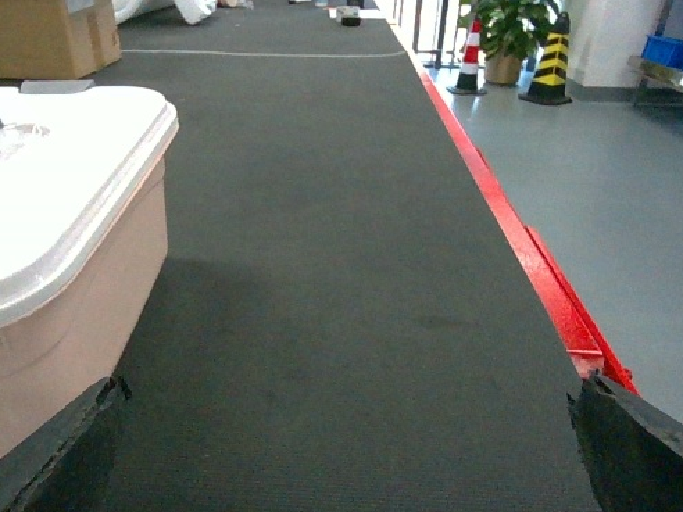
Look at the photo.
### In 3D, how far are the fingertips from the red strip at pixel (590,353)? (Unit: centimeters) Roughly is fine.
Around 42cm to the red strip at pixel (590,353).

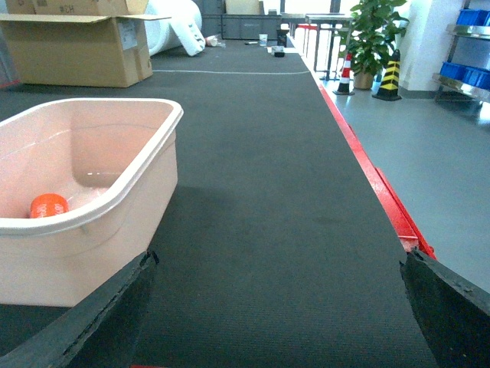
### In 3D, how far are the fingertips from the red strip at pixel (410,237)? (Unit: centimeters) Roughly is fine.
Around 42cm to the red strip at pixel (410,237).

